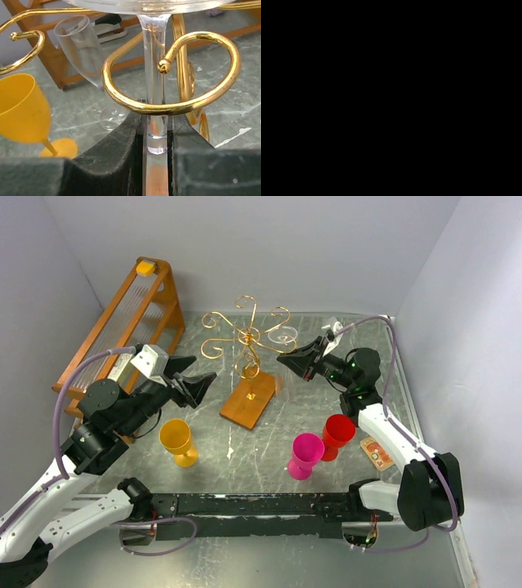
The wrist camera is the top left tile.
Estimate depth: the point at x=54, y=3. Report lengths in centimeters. 64.2 cm
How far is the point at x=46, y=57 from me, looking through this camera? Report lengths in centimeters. 60.1 cm
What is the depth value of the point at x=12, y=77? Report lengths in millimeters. 453 mm
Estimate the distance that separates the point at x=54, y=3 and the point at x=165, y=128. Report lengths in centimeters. 60.4 cm
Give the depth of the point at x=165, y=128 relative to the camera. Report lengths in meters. 0.109 m
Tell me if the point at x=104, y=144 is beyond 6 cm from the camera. Yep
